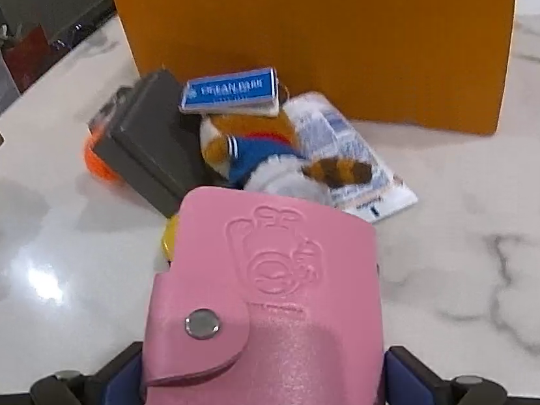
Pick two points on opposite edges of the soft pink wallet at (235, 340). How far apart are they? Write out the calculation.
Actual span ~ 6.3 cm
Edge pixels: (144, 341), (382, 339)
Span in pixels = sqrt((382 - 144)**2 + (341 - 339)**2) = 238 px
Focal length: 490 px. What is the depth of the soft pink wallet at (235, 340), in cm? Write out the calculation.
Depth = focal length * actual span / span in pixels = 490 * 6.3 / 238 = 13.0 cm
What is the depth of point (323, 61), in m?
0.325
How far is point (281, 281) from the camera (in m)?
0.129
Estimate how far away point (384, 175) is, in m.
0.297
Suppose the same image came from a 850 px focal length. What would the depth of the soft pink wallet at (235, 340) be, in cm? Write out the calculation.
Depth = focal length * actual span / span in pixels = 850 * 6.3 / 238 = 22.5 cm
